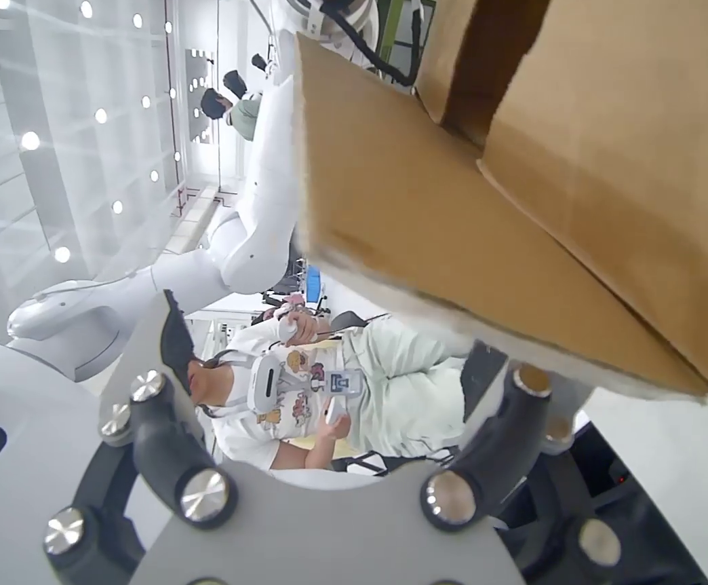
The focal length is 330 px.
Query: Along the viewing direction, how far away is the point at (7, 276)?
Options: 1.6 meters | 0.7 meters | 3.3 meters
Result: 3.3 meters
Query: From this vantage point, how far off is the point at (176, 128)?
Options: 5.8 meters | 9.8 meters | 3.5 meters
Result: 5.8 meters
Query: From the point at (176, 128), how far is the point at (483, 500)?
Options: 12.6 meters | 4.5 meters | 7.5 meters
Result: 7.5 meters
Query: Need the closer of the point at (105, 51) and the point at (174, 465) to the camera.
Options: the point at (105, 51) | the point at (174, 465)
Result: the point at (174, 465)
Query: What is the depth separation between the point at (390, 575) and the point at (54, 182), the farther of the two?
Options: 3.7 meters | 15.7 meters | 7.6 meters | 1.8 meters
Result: 3.7 meters
